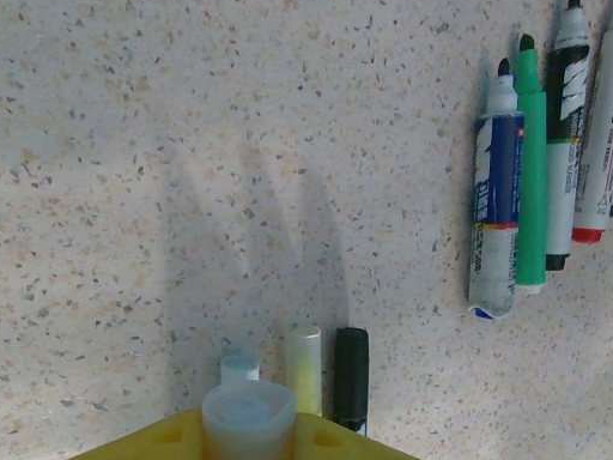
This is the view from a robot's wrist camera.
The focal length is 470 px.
Query: Which is safer from a crop that removes the top part of the photo, the yellow marker near <303, 368> or the blue marker near <493, 197>?
Result: The yellow marker
Query: Would the left-right distance between the blue marker near <493, 197> and the yellow marker near <303, 368> start shrinking if the blue marker near <493, 197> rolled toward the left of the picture?
Result: Yes
Query: Which direction, right or left from the camera's perspective, does the yellow marker near <303, 368> travel if someone pushes it directly away from the blue marker near <493, 197>?
Result: Left
Query: Would you disagree or agree with calling it a mistake to say the green marker near <529, 162> is right of the gripper from the camera's view?
Result: Disagree
Query: Swiping the green marker near <529, 162> toward the gripper: right or left, from the camera's view?
Result: Left
